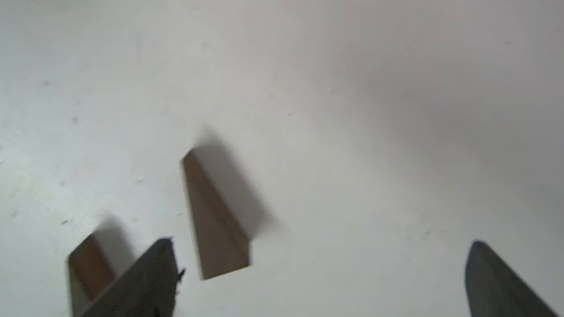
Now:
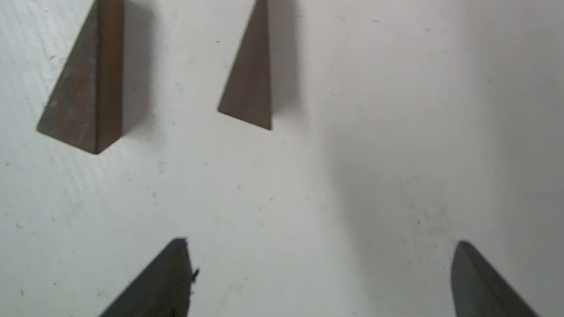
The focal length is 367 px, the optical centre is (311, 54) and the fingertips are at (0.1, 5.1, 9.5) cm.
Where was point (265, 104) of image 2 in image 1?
[238, 243]
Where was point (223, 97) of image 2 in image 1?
[202, 267]
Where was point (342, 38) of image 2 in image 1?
[272, 143]
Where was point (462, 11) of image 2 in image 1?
[355, 55]
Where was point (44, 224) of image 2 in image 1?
out of view
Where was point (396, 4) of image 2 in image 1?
[300, 87]
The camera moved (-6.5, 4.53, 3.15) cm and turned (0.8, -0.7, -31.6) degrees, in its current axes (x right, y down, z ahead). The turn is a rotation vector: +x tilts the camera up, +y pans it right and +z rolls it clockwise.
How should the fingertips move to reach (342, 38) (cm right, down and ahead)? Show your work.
Match in image 1: (272, 143)
Lens distortion: small
Without the rotation = (272, 143) rotated by (-0.8, 0.7, 31.6) degrees = (234, 115)
Parallax in x = 234 - 342 = -108 px
Pixels from centre = 234 - 311 = -77 px
Depth = (focal length × move right - pixels from centre × move ahead) / parallax = (367 × (-6.5) - (-77) × 3.15) / (-108) = (-2385.5 - (-242.55)) / (-108) = -2142.95 / (-108) = 19.8 cm
Right of the camera = (x - centre x) × depth / focal length = (342 - 311) × 19.8 / 367 = 1.7 cm
Down from the camera = (y - centre y) × depth / focal length = (38 - 54) × 19.8 / 367 = -0.9 cm
Offset = (right, down, depth) - fingertips = (1.7, -0.9, 19.8) - (0.1, 5.1, 9.5) = (1.6, -6.0, 10.3) cm
Between the fingers? no
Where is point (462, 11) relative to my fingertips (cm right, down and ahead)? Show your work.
Match in image 1: (355, 55)
Lens distortion: small
Without the rotation = (355, 55) rotated by (-0.8, 0.7, 31.6) degrees = (351, 84)
Parallax in x = 351 - 462 = -111 px
Pixels from centre = 351 - 311 = 40 px
Depth = (focal length × move right - pixels from centre × move ahead) / parallax = (367 × (-6.5) - 40 × 3.15) / (-111) = (-2385.5 - 126) / (-111) = -2511.5 / (-111) = 22.6 cm
Right of the camera ≈ 9.3 cm
Down from the camera ≈ -2.5 cm
Offset = (right, down, depth) - fingertips = (9.3, -2.5, 22.6) - (0.1, 5.1, 9.5) = (9.2, -7.6, 13.1) cm
Between the fingers? no
